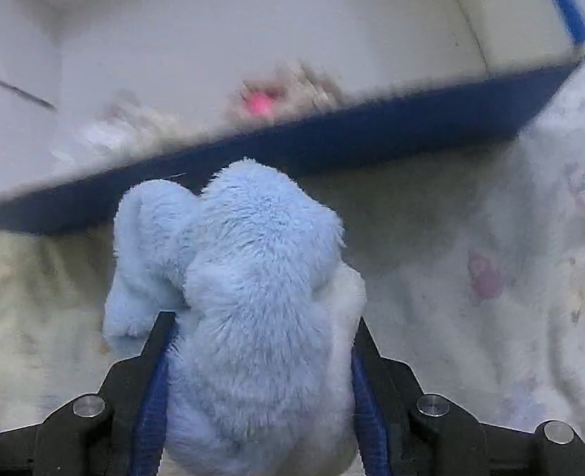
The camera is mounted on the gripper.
Distance from camera to pixel x=543, y=254 minus distance to pixel x=520, y=22: what is it?
~4 cm
Distance from camera to pixel x=443, y=170 minus distance to pixel x=127, y=430: what is it?
~15 cm
Distance from camera to pixel x=164, y=57 minus distance to pixel x=548, y=345: what is it?
~11 cm
Pixel x=41, y=8 is how far from the camera?
~30 cm
If you measured straight from pixel x=164, y=57 to pixel x=548, y=345 with a ruler, what would you get?
~31 cm
Give an estimate of the distance between pixel x=127, y=430 and pixel x=443, y=170.
~20 cm
